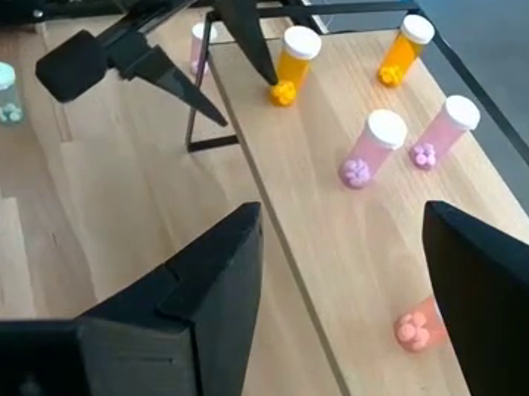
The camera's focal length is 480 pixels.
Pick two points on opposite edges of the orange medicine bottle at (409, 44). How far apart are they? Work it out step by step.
Physical span ≈ 6.5 cm
Edge pixels: (389, 85), (423, 18)
Apparent span = sqrt((423 - 389)^2 + (85 - 18)^2) = 75 px
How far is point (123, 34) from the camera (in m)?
0.294
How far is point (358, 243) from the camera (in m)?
0.317
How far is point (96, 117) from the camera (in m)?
0.486
